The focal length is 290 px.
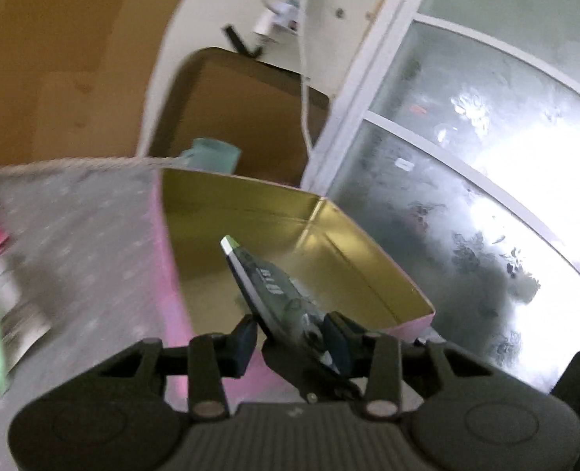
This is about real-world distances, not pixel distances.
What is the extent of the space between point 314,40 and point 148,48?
31.8 centimetres

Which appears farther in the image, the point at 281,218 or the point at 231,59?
the point at 281,218

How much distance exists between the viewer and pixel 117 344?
200 mm

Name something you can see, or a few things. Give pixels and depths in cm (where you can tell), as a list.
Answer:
- teal cup (213,152): 44.0 cm
- open pink tin (370,258): 43.8 cm
- flat dark packet (268,286): 14.6 cm
- grey dotted cloth (83,235): 29.0 cm
- white cable (305,101)

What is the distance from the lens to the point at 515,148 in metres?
0.39

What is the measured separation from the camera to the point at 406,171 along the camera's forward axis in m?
0.54

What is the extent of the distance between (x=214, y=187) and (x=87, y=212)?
0.627ft

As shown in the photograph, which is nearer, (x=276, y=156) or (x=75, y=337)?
(x=75, y=337)

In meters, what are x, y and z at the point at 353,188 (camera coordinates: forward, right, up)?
(0.626, 0.139, 0.105)

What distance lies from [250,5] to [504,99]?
1.535ft

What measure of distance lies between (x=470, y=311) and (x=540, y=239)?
19.2 centimetres

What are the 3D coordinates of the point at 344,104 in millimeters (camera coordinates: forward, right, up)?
(598, 120, 292)

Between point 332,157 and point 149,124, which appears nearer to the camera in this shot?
point 149,124

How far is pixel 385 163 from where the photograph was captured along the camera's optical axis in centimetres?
56.8

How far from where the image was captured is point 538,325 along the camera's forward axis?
362 millimetres

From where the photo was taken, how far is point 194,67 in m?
0.37

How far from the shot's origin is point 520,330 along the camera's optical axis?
38.6 centimetres

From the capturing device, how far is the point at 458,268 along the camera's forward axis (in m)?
0.47
